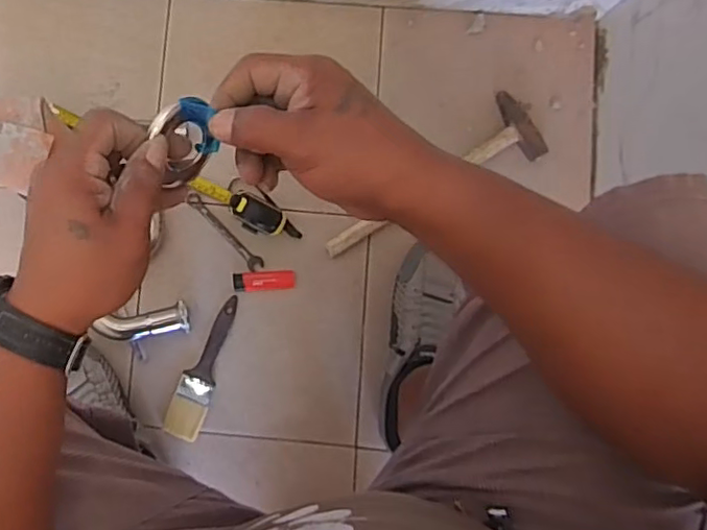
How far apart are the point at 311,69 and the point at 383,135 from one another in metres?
0.056

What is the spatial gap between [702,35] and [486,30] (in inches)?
10.56

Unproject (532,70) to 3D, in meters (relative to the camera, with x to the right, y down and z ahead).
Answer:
(0.237, -0.271, 0.923)

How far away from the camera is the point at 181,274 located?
2.676 feet

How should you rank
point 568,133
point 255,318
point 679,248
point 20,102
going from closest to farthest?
point 679,248
point 20,102
point 255,318
point 568,133

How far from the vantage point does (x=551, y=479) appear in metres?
0.442

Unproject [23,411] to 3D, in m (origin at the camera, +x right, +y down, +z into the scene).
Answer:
(-0.172, 0.077, 0.304)

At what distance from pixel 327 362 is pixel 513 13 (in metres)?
0.546

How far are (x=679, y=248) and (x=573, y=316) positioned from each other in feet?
0.383

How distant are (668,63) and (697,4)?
0.210ft

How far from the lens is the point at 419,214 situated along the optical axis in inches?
13.88

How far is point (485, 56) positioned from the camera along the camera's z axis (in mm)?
911

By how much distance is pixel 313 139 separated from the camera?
1.078ft

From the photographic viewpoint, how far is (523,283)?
1.159ft

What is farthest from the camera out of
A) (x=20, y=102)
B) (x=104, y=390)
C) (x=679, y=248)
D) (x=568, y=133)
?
(x=568, y=133)

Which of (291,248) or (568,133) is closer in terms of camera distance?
(291,248)

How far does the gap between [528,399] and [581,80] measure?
633 millimetres

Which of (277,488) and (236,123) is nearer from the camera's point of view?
(236,123)

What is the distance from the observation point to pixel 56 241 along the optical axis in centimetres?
30.8

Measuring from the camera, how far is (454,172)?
1.122ft

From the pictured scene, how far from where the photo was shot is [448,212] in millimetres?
347

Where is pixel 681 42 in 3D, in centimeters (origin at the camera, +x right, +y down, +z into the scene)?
(35.0, -24.8, 76.8)
